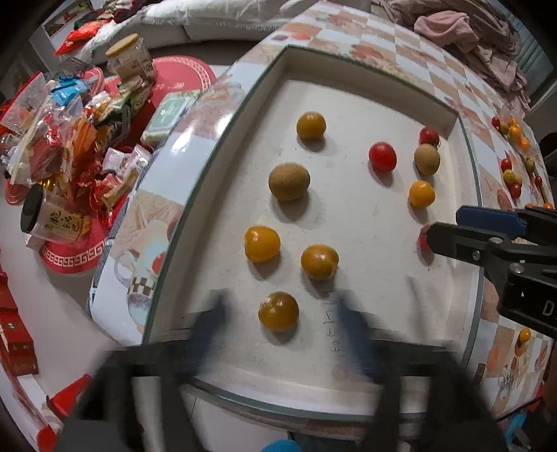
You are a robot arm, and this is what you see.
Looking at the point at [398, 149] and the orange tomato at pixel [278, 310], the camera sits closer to the orange tomato at pixel [278, 310].
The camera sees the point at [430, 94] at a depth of 0.153 m.
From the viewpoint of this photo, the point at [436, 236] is 0.102 m away.
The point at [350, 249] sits 0.138 m from the camera.
